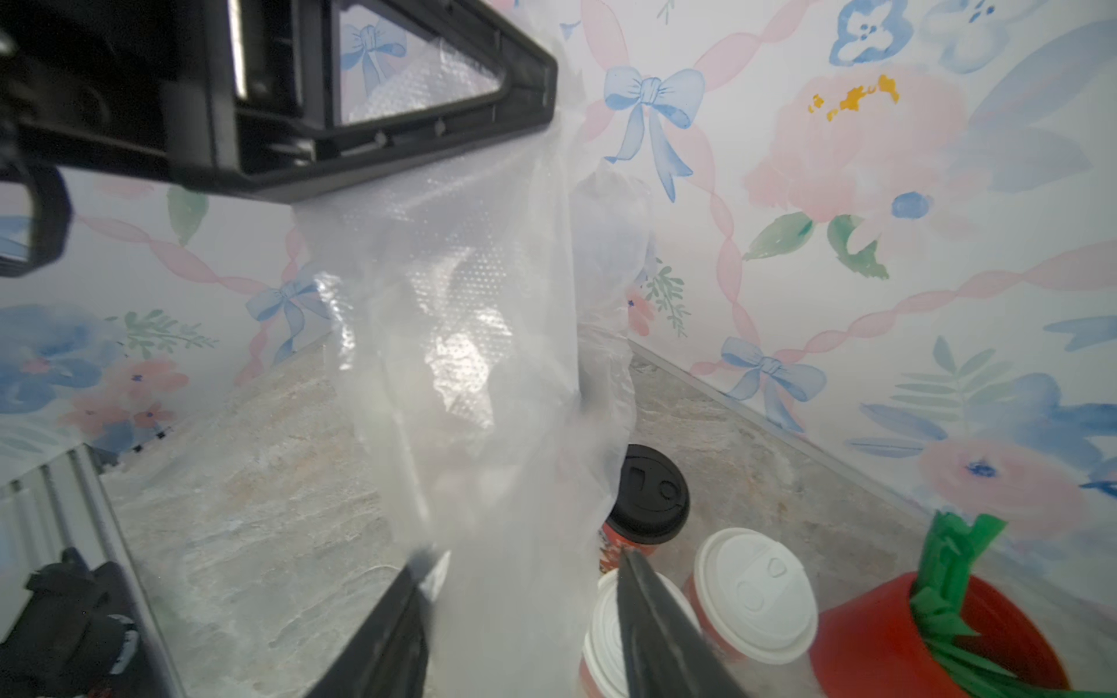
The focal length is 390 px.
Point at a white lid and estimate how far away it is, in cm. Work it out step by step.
Location: (754, 592)
Endpoints: (710, 620), (804, 570)
Size in the image = √((804 - 710)² + (620 - 570)²) = 106 px
Real size ≈ 8.7 cm
Distance from the camera = focal length × real size / size in the image = 390 × 8.7 / 106 = 32.0 cm
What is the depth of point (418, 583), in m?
0.082
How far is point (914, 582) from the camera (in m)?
0.335
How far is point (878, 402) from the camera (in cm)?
52.7
